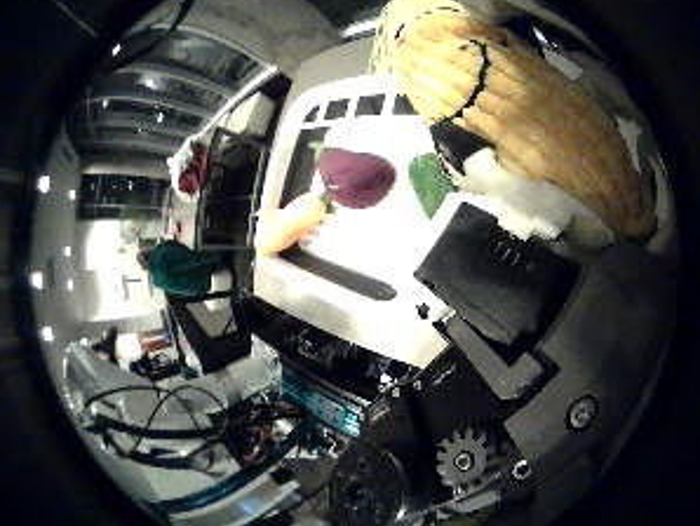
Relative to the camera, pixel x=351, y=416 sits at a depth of 339 millimeters.
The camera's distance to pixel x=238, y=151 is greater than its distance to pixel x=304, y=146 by 1548 millimeters.
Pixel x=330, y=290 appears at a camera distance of 267 millimeters.
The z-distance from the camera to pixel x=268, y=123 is 1472 millimeters.
